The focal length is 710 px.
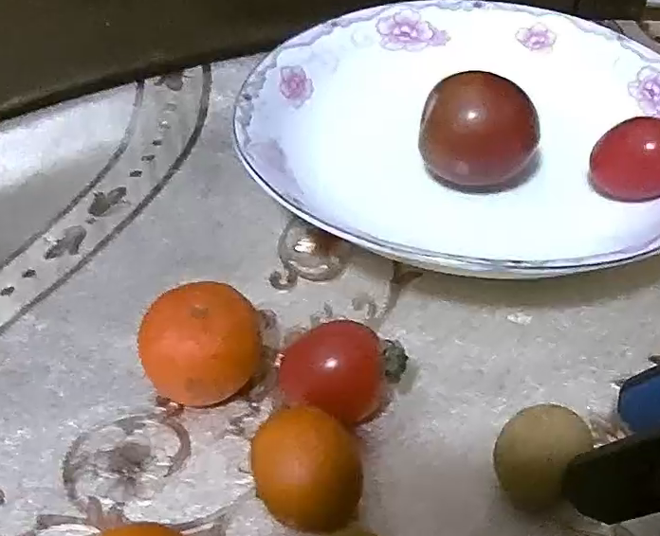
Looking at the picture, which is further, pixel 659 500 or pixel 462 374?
pixel 462 374

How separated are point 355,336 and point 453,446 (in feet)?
0.13

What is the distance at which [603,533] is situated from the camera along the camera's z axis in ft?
0.53

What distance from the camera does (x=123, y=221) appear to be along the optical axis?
263mm

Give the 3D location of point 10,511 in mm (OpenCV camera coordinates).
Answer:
(-92, 63, 176)

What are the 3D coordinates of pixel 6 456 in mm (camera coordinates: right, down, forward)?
(-98, 51, 190)

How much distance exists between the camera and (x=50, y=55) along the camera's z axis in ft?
1.01

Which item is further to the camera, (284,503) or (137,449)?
(137,449)

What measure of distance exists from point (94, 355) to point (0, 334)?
0.04 m

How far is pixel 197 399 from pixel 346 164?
4.45 inches

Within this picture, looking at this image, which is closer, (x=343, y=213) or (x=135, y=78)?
(x=343, y=213)

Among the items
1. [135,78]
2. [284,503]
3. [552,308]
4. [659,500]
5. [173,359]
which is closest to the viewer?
[659,500]

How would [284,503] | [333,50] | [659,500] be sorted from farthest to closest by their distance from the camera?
[333,50], [284,503], [659,500]

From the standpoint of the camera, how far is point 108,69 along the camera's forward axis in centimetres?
32.2

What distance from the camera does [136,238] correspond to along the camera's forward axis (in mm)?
256

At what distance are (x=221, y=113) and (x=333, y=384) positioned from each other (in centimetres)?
17.0

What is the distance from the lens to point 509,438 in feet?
0.54

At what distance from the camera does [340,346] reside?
0.18 meters

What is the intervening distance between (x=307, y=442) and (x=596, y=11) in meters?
0.32

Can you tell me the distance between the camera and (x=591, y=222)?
237 millimetres

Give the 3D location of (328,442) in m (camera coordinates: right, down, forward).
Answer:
(-0.001, 0.040, 0.159)

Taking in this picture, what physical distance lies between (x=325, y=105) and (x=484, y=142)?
8.2cm

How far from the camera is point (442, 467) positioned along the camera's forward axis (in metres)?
0.18
